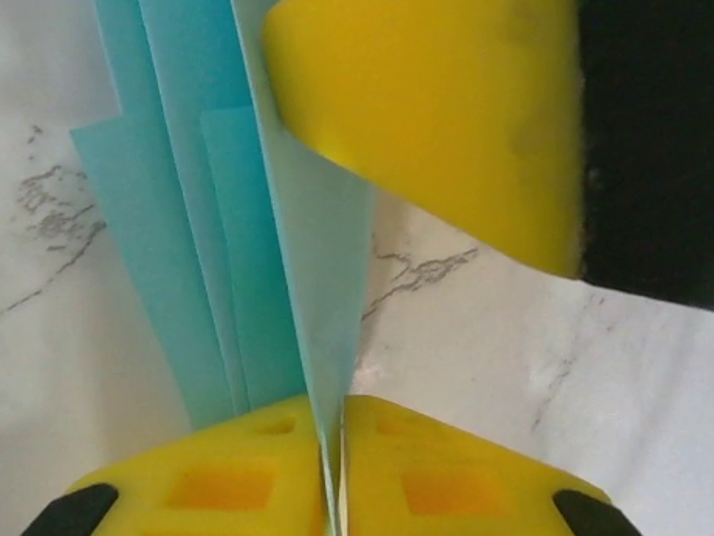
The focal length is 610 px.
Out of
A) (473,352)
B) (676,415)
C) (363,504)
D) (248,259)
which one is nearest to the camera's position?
(363,504)

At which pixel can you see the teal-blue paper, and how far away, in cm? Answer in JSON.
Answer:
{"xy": [194, 147], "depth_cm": 8.0}

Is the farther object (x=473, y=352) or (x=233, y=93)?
(x=473, y=352)

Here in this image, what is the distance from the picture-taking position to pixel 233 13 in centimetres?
7.5

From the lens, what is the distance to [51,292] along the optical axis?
0.239 ft

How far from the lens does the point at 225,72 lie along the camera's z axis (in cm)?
8.0

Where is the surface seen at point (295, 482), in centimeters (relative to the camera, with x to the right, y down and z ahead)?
(-0.7, 2.3, 6.6)

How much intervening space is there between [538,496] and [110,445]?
0.052 meters

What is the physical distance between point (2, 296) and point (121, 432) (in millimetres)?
23

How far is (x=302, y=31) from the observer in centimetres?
6.2

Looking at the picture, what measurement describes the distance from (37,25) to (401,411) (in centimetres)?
6.8

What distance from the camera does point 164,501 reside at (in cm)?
6.3

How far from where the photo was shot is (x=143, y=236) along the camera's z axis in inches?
3.06

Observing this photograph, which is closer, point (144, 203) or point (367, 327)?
point (144, 203)

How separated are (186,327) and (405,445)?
0.033m

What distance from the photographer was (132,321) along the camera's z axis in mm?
78

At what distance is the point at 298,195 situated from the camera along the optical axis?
0.083 meters

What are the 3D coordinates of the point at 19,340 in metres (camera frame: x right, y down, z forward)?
(-0.041, 0.009, 0.071)
